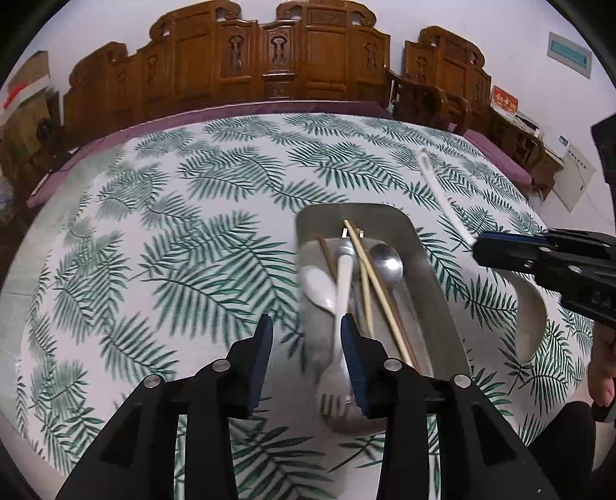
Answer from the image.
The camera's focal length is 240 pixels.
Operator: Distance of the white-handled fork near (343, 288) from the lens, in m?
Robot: 0.217 m
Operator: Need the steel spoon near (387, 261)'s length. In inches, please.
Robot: 1.9 in
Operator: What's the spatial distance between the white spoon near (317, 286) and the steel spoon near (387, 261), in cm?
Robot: 7.7 cm
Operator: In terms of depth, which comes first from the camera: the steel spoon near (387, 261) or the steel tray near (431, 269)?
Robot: the steel tray
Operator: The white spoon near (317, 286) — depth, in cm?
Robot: 22.3 cm
